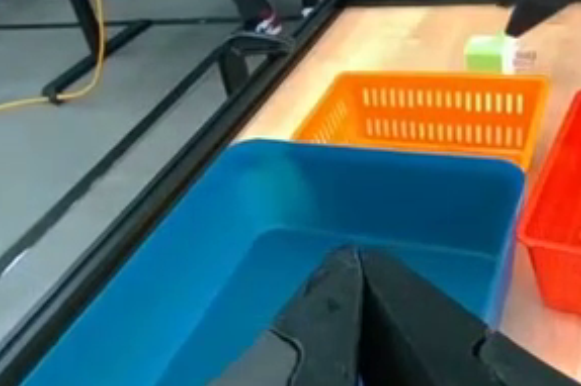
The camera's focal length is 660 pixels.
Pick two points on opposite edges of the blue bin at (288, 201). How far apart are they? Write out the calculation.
Actual size: about 23.6 cm
Edge pixels: (86, 309), (521, 190)
Size in the image = sqrt((521 - 86)^2 + (309 - 190)^2) = 451 px
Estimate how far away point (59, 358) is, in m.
0.306
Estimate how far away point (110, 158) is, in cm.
231.1
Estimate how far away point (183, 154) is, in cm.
52.4
